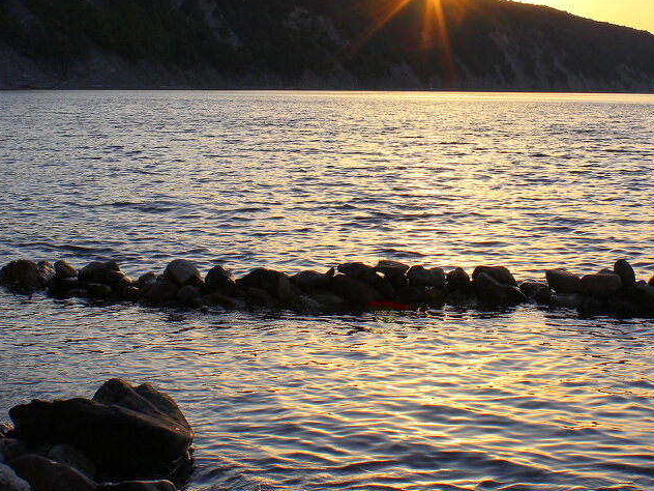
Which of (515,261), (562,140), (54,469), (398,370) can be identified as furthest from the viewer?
(562,140)

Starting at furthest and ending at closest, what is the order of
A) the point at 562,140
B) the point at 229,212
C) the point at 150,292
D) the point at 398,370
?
the point at 562,140
the point at 229,212
the point at 150,292
the point at 398,370

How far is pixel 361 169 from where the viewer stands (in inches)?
1874

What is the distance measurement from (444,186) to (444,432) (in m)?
29.5

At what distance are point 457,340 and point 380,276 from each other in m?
3.36

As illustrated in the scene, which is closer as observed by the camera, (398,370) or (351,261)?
(398,370)

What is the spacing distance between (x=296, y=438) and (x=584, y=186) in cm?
3186

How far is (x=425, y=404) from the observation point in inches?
488

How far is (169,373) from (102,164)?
33.6m

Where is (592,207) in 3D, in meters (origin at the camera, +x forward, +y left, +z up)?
(33.57, -9.33, 1.31)

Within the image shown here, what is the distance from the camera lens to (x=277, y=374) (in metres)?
13.8

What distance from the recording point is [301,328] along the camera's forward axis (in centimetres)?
1662

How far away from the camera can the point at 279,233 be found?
88.0 feet

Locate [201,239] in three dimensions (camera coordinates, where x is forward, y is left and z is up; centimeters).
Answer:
(2560, 323, 16)

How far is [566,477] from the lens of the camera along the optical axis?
32.6ft

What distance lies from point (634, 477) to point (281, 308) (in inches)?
363

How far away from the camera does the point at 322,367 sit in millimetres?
14194

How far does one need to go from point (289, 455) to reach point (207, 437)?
1.12 meters

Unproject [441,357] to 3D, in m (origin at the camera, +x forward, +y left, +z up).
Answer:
(14.72, -1.73, -1.69)

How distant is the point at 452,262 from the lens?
23.0 m

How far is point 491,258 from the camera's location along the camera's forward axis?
23404 mm

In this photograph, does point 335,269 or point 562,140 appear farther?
point 562,140

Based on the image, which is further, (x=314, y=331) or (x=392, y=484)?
(x=314, y=331)
